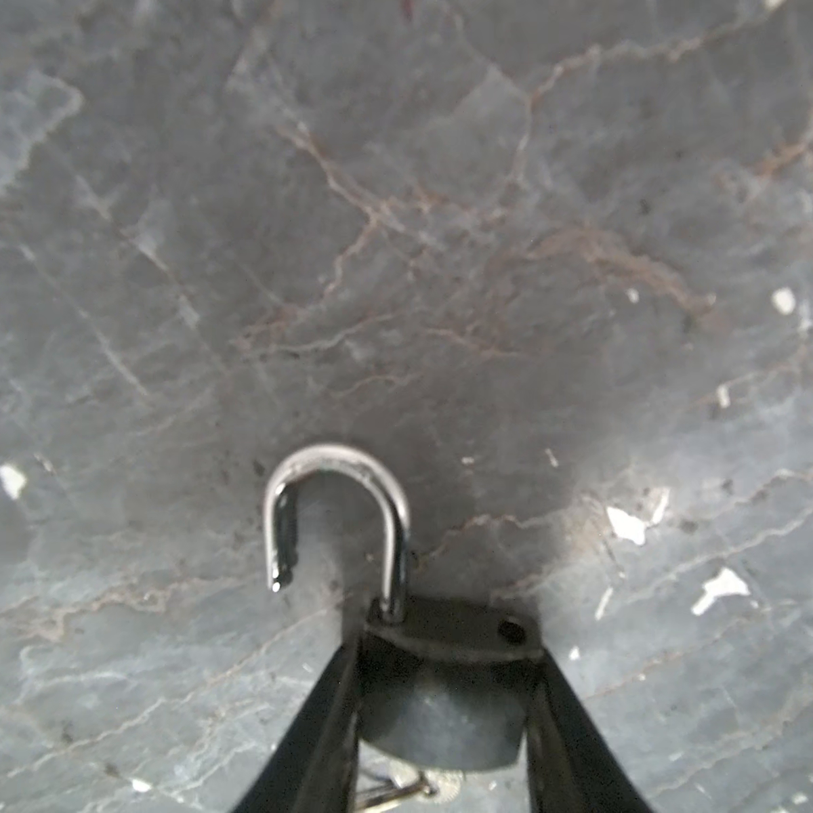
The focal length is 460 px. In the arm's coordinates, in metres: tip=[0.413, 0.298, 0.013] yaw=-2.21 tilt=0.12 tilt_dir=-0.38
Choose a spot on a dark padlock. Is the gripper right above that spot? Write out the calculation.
Dark padlock: pixel (440, 710)
Where the gripper would land: (438, 668)
Gap right in the image ≈ 0.000 m
Gap up in the image ≈ 0.006 m, ignoring height (the point only appears below the landing spot because of the viewpoint)
Image right, in the arm's axes = (cos(yaw), sin(yaw)) = (cos(-2.21), sin(-2.21)) = (-0.597, -0.803)
Image up, in the arm's axes = (-sin(yaw), cos(yaw)) = (0.803, -0.597)
Move = gap right * image right + gap up * image up = 0.000 * (-0.597, -0.803) + 0.006 * (0.803, -0.597) = (0.005, -0.004) m
New position = tip + move = (0.413, 0.298) + (0.005, -0.004) = (0.418, 0.294) m
Length of the move = sqrt(0.005^2 + (-0.004)^2) = 0.006 m
Lined up (within 0.02 m)? 0.006 < 0.02, so yes
